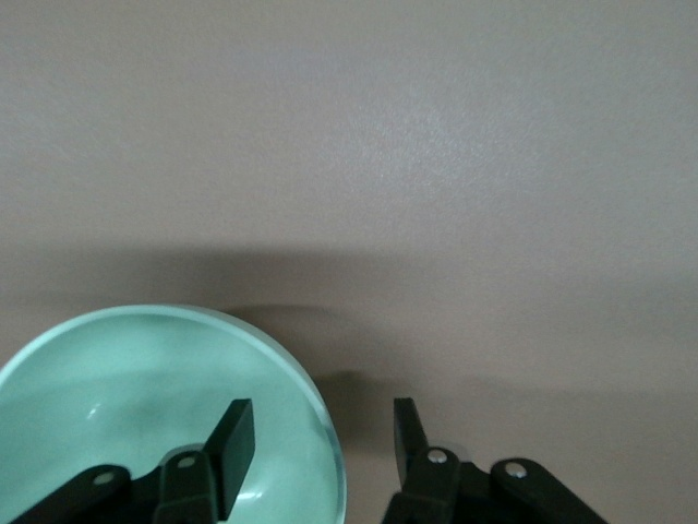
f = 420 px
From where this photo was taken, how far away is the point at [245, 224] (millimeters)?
I'd estimate 182 millimeters.

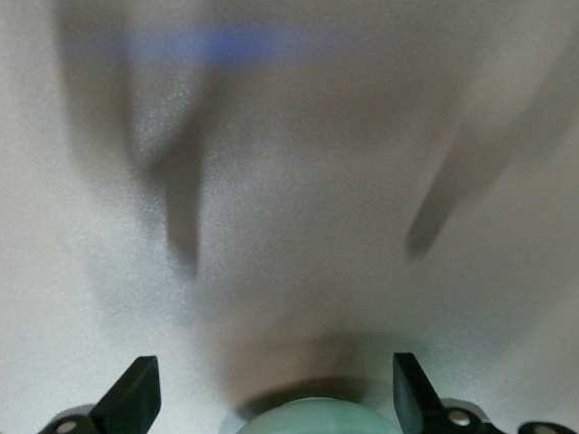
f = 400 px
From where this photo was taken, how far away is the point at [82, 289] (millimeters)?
I'd estimate 164 millimeters.

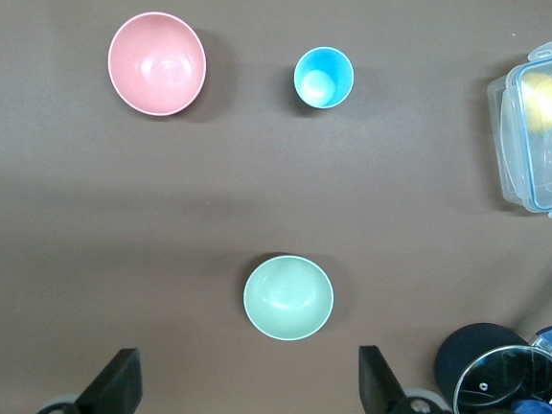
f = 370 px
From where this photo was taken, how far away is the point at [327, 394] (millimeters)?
I'd estimate 633 millimeters.

